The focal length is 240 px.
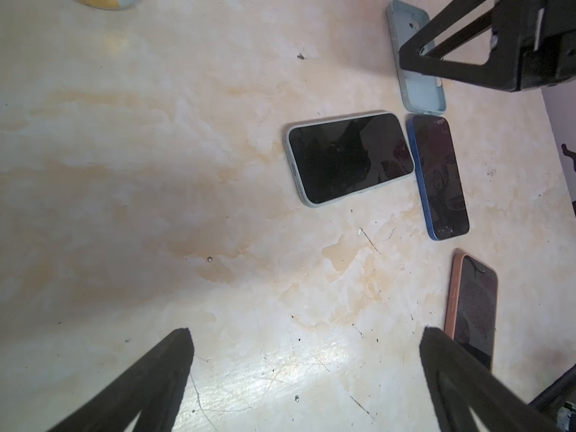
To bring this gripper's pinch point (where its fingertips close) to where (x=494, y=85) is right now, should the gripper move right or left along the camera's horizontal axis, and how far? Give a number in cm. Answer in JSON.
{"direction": "right", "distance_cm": 11.9}

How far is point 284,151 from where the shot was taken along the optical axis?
0.737ft

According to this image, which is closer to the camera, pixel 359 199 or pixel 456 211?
pixel 359 199

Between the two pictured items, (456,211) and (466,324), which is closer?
(466,324)

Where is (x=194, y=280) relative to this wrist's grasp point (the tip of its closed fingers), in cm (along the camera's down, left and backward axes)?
(-0.3, 7.4, -8.7)

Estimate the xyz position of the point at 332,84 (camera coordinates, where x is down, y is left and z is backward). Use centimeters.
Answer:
(-13.5, -4.9, -25.7)

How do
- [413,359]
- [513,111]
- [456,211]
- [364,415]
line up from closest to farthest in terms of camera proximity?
[364,415]
[413,359]
[456,211]
[513,111]

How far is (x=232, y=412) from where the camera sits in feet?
0.59

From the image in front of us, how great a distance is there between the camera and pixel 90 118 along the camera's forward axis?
17.3cm

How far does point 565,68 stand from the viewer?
11.5 centimetres

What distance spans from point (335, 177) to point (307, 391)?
0.573 ft

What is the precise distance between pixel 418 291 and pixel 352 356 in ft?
0.34

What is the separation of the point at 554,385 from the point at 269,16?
1.907 feet

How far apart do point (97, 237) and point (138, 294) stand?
0.141 feet

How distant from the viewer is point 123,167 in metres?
0.18

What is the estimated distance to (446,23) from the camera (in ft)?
0.49

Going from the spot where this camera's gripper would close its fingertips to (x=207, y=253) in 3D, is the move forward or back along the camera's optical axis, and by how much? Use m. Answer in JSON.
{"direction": "forward", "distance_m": 0.092}

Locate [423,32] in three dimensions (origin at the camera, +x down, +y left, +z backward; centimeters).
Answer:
(-12.3, -9.7, -16.2)

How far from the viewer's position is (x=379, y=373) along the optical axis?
23.0 centimetres

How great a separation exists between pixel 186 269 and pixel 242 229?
0.05 metres

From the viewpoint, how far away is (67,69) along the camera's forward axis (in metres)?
0.17

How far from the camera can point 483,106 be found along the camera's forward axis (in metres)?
0.37

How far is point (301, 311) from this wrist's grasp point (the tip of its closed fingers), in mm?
117

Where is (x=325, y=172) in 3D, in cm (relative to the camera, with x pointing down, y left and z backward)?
(-3.9, -3.6, -22.7)

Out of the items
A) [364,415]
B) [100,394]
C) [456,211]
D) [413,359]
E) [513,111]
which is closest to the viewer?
[100,394]

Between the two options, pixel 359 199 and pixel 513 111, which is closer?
pixel 359 199

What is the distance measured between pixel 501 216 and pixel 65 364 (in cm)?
49.7
